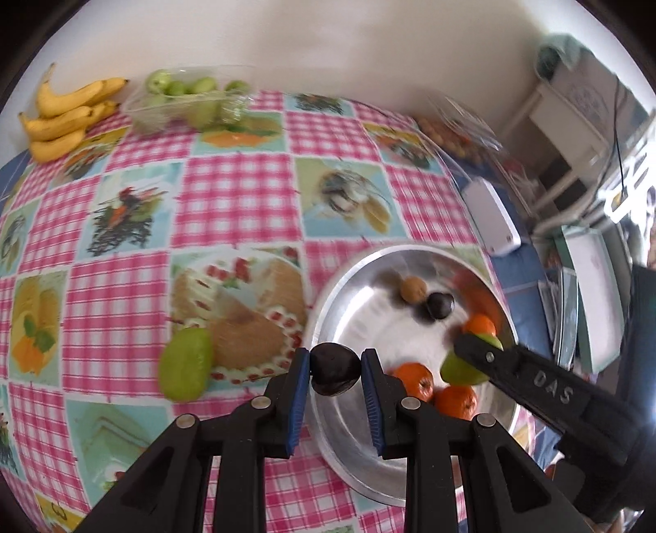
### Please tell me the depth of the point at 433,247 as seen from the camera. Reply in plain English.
Somewhere near 22.8 cm.

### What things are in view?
There are bananas, a clear container of green fruit, pears, small orange fruits, dark round fruits, a metal bowl, a patterned tablecloth and a black gripper.

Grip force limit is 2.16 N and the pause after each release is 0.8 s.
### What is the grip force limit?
The grip force limit is 2.16 N.

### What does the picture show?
A black gripper holds a dark, plum-like fruit above a table with a patterned cloth, a metal bowl of fruit, bananas and a container of green fruit.

